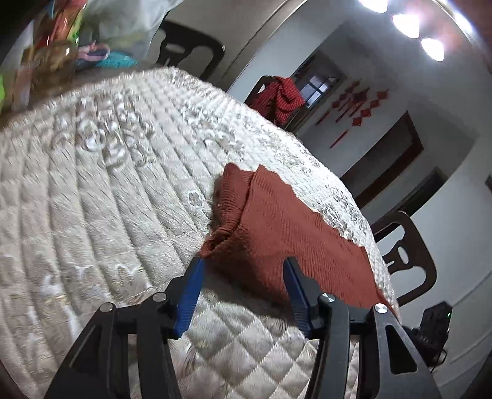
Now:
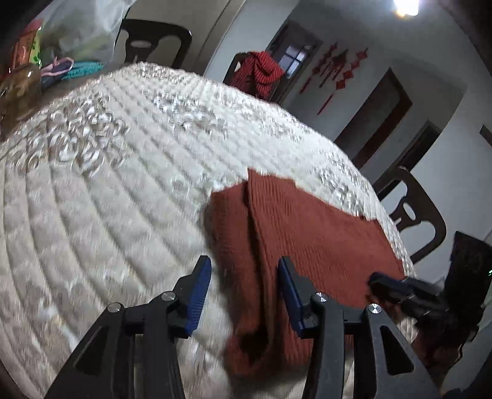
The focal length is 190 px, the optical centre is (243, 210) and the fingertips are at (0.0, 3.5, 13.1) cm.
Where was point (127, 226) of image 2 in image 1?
[144, 226]
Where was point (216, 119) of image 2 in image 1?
[235, 140]
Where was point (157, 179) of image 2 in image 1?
[176, 188]
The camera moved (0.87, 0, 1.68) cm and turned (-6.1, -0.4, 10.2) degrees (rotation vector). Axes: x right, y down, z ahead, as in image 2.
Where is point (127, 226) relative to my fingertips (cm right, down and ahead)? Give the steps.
Same point in image 1: (144, 226)
Lens distortion: too large to triangulate
Depth ≈ 11.6 cm
Right of the camera ≈ -8.2 cm
Down from the camera ≈ 1.1 cm
From the fingertips = (right, down, depth) − fingertips = (-8.2, 1.1, 11.6) − (0.0, 3.5, 13.1) = (-8.2, -2.4, -1.5) cm
Between the fingers? no
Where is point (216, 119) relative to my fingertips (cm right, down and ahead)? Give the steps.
Same point in image 1: (235, 140)
Lens distortion: small
With the camera's turn undone = (235, 140) rotated by (6.1, 0.4, -10.2) degrees = (221, 119)
Parallax in x = 221 − 216 = 5 px, too small to triangulate
Depth ≈ 30.2 cm
Right of the camera ≈ -4.7 cm
Down from the camera ≈ -16.0 cm
From the fingertips = (right, down, depth) − fingertips = (-4.7, -16.0, 30.2) − (0.0, 3.5, 13.1) = (-4.7, -19.5, 17.1) cm
Between the fingers? no
